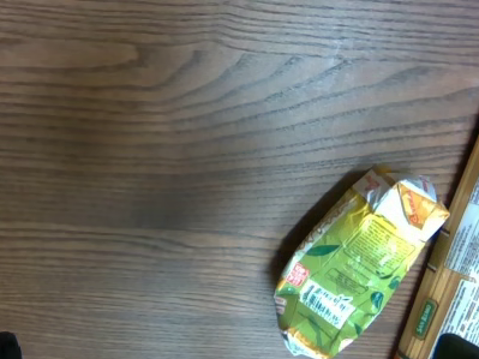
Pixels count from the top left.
(1) The barcode at column 331, row 306 sits toward which compass direction, west or east, if this photo was taken with the camera level and looking south?
Solution: west
(2) To set a cup down right next to the green packet at column 358, row 251, which side of the image should it go on, right or left?
Solution: right
